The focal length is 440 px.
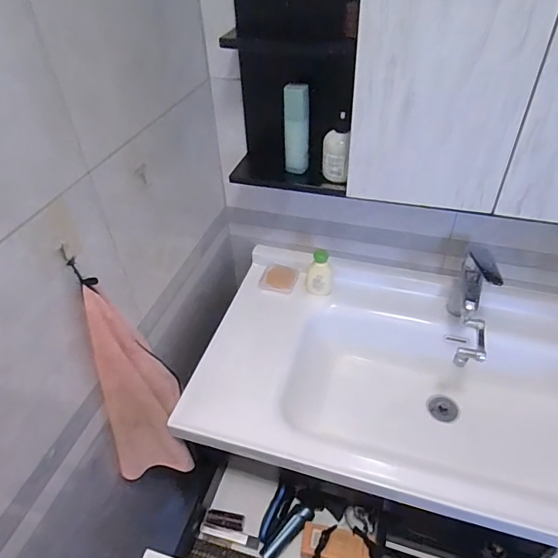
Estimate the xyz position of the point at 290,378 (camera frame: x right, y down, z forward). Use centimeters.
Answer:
(2.5, 20.5, 90.2)

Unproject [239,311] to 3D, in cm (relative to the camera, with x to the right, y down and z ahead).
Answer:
(-9.0, 7.4, 99.7)

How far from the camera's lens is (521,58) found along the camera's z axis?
0.60m

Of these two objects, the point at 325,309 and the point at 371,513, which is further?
the point at 325,309

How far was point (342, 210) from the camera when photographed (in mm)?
1026

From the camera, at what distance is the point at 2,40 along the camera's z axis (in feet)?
1.48

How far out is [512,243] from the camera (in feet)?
3.05

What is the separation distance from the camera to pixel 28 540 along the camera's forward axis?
24.25 inches

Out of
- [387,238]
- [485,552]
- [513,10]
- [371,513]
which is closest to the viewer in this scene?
[513,10]

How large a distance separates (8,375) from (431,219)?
80.7 centimetres

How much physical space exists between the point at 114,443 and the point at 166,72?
648 mm

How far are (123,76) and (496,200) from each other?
617 millimetres

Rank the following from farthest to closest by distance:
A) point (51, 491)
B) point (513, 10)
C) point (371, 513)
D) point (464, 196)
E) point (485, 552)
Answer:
point (371, 513)
point (485, 552)
point (464, 196)
point (51, 491)
point (513, 10)

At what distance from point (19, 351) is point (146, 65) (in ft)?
1.52

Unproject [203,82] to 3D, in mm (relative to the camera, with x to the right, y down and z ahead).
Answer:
(-150, -386, 865)

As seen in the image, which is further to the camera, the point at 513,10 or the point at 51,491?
the point at 51,491

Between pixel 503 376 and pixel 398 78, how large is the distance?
69.4 cm

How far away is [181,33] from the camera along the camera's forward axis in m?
0.76

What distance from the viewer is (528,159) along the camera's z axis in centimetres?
67.1

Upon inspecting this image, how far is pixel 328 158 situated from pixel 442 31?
0.936ft

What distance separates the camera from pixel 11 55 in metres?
0.46

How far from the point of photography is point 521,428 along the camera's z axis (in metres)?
0.94

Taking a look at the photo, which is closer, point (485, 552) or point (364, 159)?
point (364, 159)
